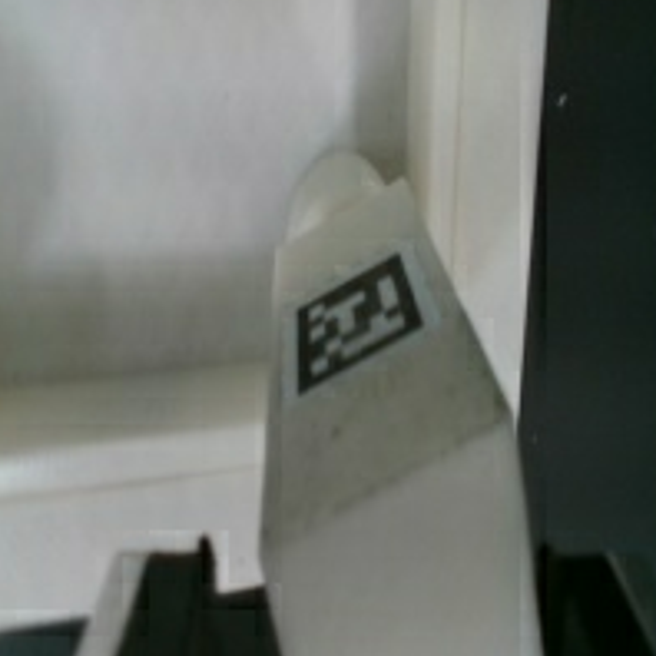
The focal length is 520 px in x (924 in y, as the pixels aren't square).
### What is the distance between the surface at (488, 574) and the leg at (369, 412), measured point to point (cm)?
1.9 centimeters

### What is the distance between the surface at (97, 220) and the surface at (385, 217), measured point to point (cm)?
8.7 centimeters

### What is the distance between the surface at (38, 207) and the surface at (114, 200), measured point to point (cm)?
2.0 centimeters

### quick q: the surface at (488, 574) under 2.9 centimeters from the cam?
Nope

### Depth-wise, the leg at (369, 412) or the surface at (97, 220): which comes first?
The leg at (369, 412)

